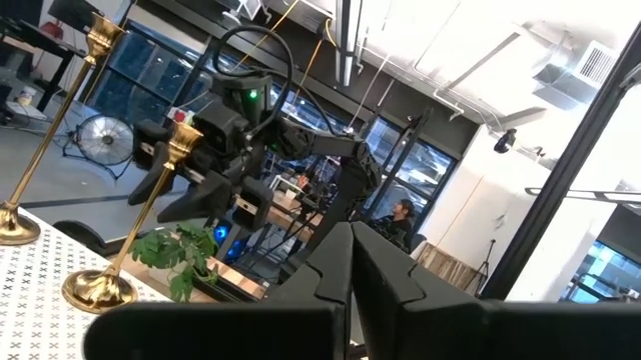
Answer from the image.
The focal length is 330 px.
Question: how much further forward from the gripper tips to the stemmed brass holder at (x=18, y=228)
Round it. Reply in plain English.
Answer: Projected onto the approach axis, the distance from the fingertips to the stemmed brass holder at (x=18, y=228) comes to 21 centimeters.

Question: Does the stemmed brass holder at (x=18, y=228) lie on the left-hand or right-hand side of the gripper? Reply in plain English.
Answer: Compared with the jaws, the stemmed brass holder at (x=18, y=228) is off to the left.

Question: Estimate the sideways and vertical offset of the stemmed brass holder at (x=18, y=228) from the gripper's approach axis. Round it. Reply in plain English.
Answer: Aligning the claw with the stemmed brass holder at (x=18, y=228) in the gripper's own frame takes 34 centimeters left and 11 centimeters down.

